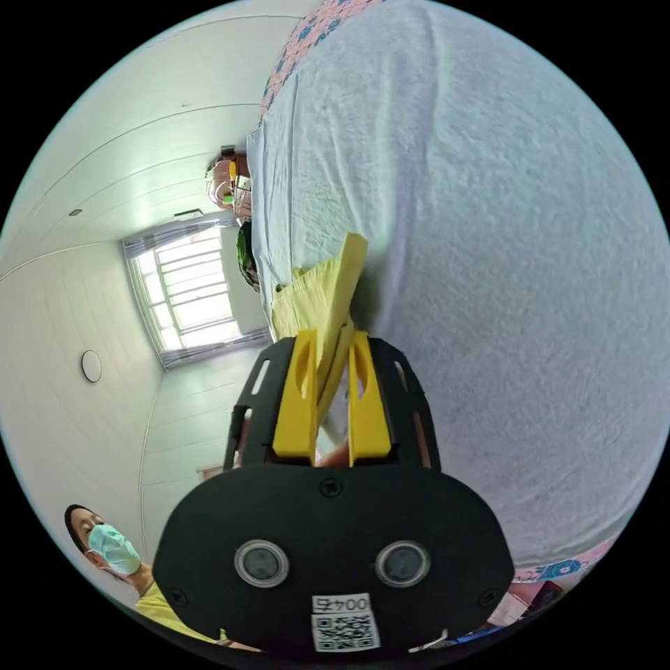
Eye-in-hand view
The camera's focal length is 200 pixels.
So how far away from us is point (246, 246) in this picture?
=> About 169 centimetres.
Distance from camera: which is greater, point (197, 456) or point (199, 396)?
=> Point (199, 396).
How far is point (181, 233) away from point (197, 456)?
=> About 392 centimetres.
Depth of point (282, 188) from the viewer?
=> About 36 centimetres.
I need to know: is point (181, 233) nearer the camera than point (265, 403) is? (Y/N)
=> N.
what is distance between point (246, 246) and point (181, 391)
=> About 338 centimetres.
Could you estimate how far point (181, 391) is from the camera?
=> About 318 centimetres.
